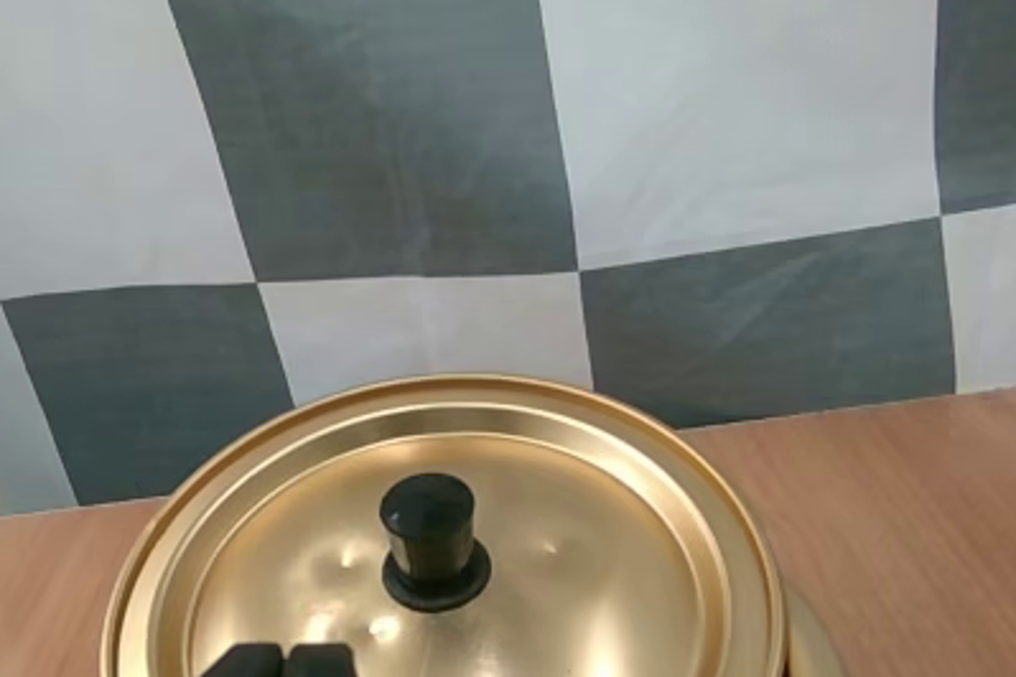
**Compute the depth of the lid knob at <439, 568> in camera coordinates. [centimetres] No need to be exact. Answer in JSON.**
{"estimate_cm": 24}

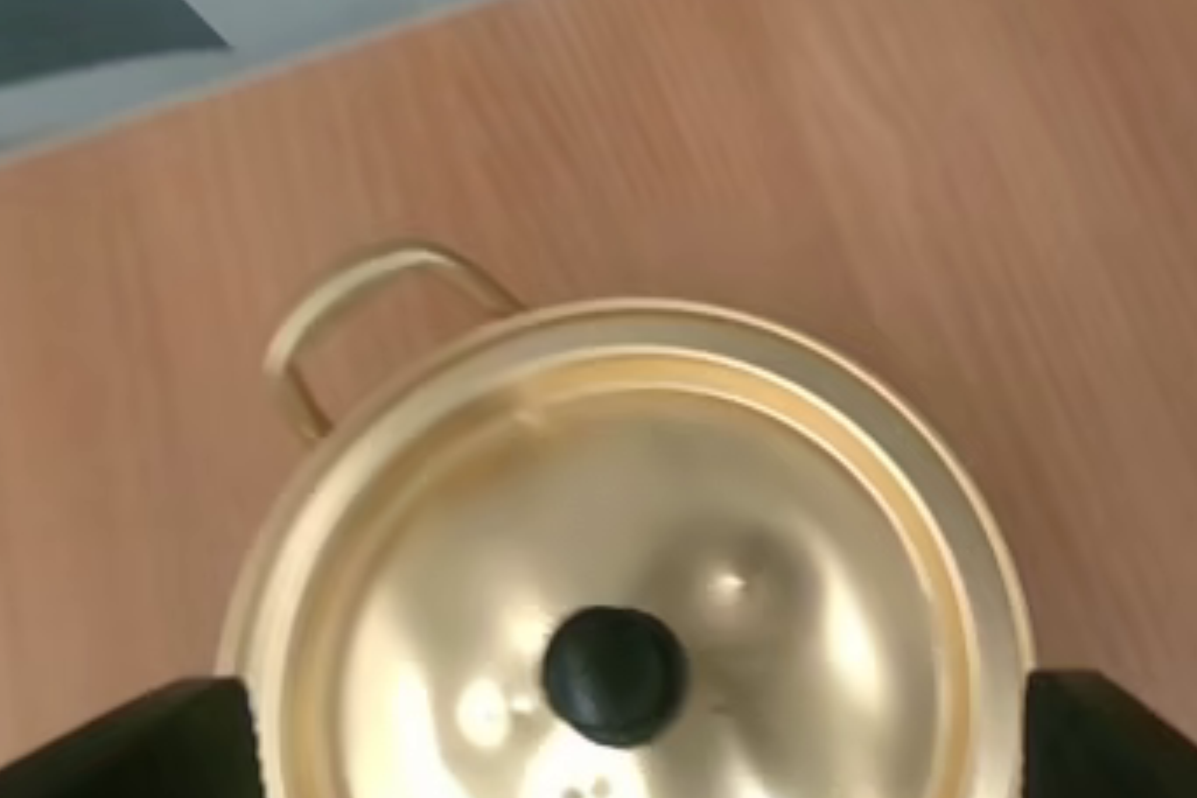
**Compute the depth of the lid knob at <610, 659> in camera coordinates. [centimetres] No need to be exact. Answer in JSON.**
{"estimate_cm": 26}

